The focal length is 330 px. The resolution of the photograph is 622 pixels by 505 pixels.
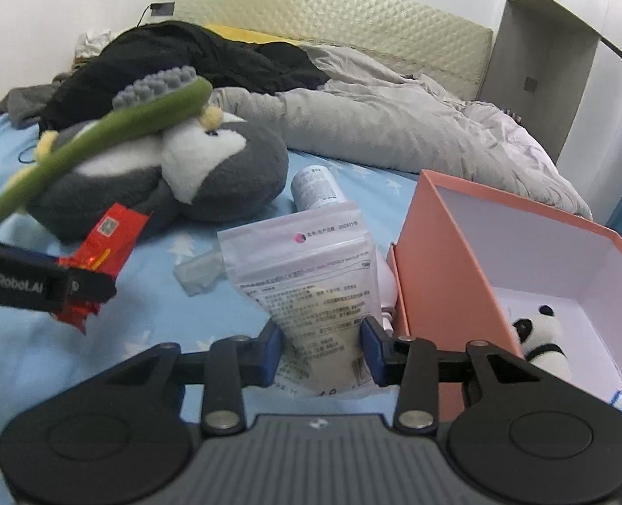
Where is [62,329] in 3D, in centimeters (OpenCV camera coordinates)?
(-19.9, 6.3, 20.3)

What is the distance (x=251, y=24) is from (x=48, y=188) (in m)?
1.70

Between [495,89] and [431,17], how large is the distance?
0.57m

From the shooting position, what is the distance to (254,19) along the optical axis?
4.732ft

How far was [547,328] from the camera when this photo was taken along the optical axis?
0.22 meters

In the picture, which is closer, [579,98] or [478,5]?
[579,98]

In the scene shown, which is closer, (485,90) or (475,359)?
(475,359)

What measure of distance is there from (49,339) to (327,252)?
0.745 ft

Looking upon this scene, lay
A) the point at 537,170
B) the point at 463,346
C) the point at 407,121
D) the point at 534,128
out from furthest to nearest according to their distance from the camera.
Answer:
the point at 534,128
the point at 537,170
the point at 407,121
the point at 463,346

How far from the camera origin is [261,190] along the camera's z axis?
1.088 feet

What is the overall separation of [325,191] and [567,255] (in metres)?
0.31

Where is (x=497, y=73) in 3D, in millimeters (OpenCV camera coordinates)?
(1081, -1043, 1496)

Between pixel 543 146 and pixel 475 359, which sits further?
pixel 543 146

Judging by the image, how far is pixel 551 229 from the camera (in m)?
0.30

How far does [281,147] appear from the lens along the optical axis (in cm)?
35.4

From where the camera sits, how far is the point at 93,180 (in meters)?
0.26

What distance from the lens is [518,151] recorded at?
79.1cm

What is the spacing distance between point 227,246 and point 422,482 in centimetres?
12.9

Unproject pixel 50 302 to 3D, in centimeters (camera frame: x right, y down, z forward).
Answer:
(-11.6, 2.3, 11.2)

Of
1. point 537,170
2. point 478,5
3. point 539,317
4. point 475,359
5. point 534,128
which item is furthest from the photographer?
point 534,128

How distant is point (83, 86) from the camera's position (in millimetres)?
416

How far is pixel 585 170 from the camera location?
136.1 centimetres

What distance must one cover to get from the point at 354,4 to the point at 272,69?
4.107 feet
